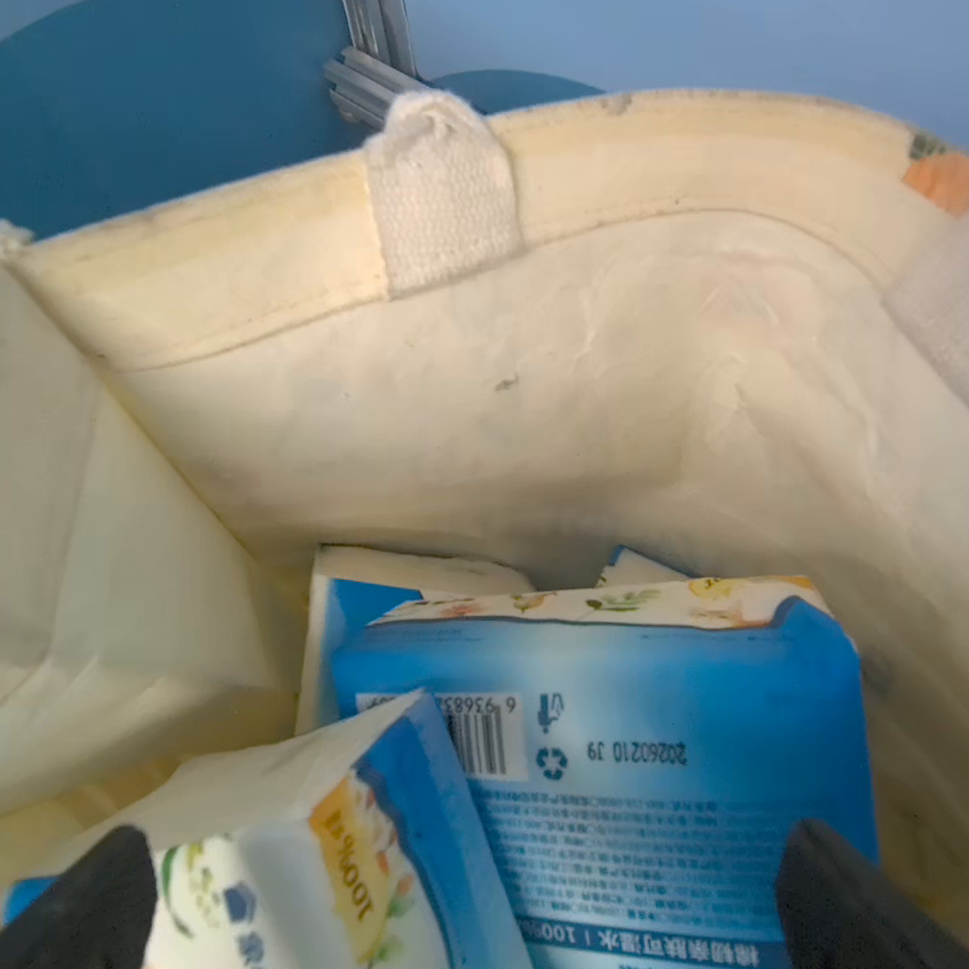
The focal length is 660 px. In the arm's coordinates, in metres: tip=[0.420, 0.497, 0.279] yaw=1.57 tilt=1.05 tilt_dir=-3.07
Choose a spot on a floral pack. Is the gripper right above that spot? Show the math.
Floral pack: at (304, 956)
Where the gripper would land: (484, 910)
Offset right in the image: about -0.028 m
Offset up in the image: about -0.009 m
Image right, in the arm's axes = (cos(yaw), sin(yaw)) = (cos(1.57), sin(1.57)) = (0.001, 1.000)
Image up, in the arm's axes = (-sin(yaw), cos(yaw)) = (-1.000, 0.001)
Move = offset right * image right + offset up * image up = -0.028 * (0.001, 1.000) + (-0.009) * (-1.000, 0.001) = (0.009, -0.028) m
Goal = tip + move = (0.420, 0.497) + (0.009, -0.028) = (0.429, 0.469) m
Distance to move = sqrt(0.009^2 + (-0.028)^2) = 0.029 m
Lined up (within 0.02 m)? 0.029 >= 0.02, so no
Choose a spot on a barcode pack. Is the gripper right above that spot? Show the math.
Barcode pack: at (609, 753)
Where the gripper would land: (484, 910)
Offset right in the image: about 0.031 m
Offset up in the image: about 0.029 m
Image right, in the arm's axes = (cos(yaw), sin(yaw)) = (cos(1.57), sin(1.57)) = (0.001, 1.000)
Image up, in the arm's axes = (-sin(yaw), cos(yaw)) = (-1.000, 0.001)
Move = offset right * image right + offset up * image up = 0.031 * (0.001, 1.000) + 0.029 * (-1.000, 0.001) = (-0.029, 0.031) m
Goal = tip + move = (0.420, 0.497) + (-0.029, 0.031) = (0.391, 0.528) m
Distance to move = sqrt((-0.029)^2 + 0.031^2) = 0.042 m
Lined up (within 0.02 m)? 0.042 >= 0.02, so no
